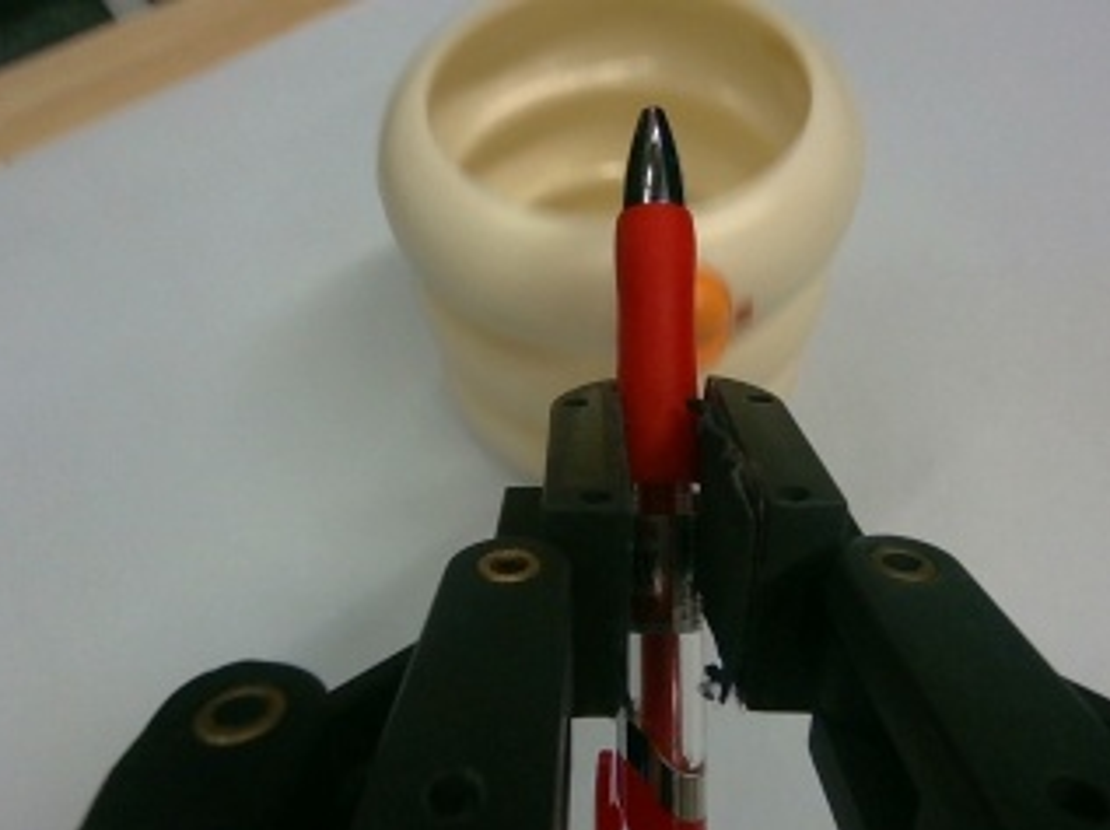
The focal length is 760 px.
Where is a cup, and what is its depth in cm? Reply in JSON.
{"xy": [523, 92], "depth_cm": 19.5}
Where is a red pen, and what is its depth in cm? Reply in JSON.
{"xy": [653, 810], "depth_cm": 8.4}
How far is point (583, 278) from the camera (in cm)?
13.6
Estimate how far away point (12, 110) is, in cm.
34.3
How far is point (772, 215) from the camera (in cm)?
13.8
